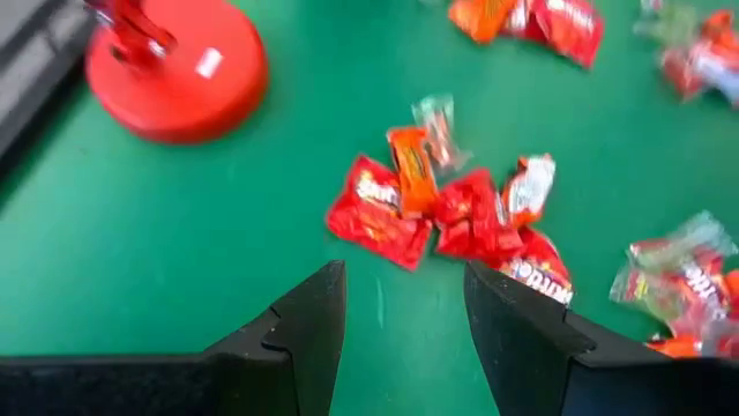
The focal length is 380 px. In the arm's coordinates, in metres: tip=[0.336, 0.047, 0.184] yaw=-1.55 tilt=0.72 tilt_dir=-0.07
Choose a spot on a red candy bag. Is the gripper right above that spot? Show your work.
Red candy bag: pixel (365, 221)
Spot straight below the gripper: (367, 324)
Error right in the image ≈ -0.003 m
Error up in the image ≈ 0.079 m
Image right, in the arm's axes = (cos(yaw), sin(yaw)) = (cos(-1.55), sin(-1.55)) = (0.021, -1.000)
Image up, in the arm's axes = (-sin(yaw), cos(yaw)) = (1.000, 0.021)
Move = error right · image right + error up · image up = -0.003 · (0.021, -1.000) + 0.079 · (1.000, 0.021) = (0.079, 0.005) m
Goal = tip + move = (0.336, 0.047) + (0.079, 0.005) = (0.415, 0.052) m
Distance to move = √(0.079² + 0.005²) = 0.079 m
Lined up (within 0.02 m)? 0.079 ≥ 0.02, so no
